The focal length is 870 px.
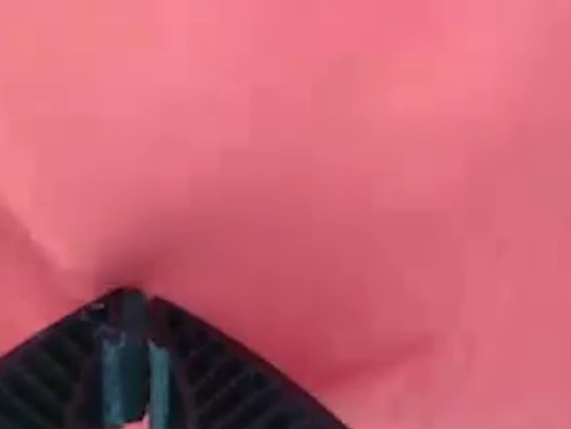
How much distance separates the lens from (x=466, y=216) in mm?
142

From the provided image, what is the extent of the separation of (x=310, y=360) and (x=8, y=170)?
6.2cm

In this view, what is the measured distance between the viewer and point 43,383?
107mm

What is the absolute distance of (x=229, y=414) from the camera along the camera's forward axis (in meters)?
0.104

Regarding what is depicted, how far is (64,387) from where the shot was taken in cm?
10.7

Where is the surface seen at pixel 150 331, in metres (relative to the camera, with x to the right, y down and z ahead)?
(-0.019, 0.017, 0.123)

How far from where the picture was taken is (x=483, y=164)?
0.138 meters

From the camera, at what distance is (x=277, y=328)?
0.149 m

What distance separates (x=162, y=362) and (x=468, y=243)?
0.056 m

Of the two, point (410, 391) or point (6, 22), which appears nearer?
point (6, 22)

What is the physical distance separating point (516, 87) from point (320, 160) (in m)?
0.030

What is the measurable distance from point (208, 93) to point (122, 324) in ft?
0.116

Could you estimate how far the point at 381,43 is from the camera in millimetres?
124

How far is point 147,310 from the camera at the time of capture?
12.9 cm

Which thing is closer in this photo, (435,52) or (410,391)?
(435,52)

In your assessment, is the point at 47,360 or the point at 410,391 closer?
the point at 47,360

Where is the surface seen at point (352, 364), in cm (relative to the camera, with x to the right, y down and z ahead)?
(1.1, 2.6, 15.6)

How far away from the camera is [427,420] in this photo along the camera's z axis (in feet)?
0.545

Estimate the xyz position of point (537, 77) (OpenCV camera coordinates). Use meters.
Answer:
(0.036, -0.020, 0.131)

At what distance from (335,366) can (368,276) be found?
2.0 cm

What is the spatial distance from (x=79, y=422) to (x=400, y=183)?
0.200ft
